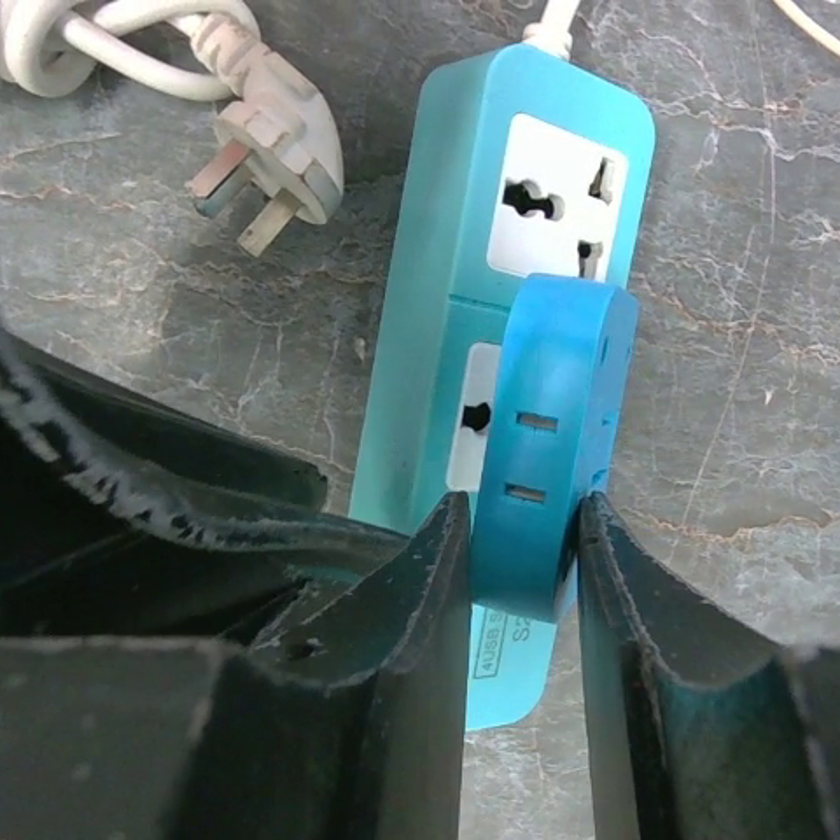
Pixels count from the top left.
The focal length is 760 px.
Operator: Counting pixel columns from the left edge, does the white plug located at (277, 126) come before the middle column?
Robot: Yes.
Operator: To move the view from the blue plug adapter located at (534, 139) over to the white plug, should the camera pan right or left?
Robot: Left.
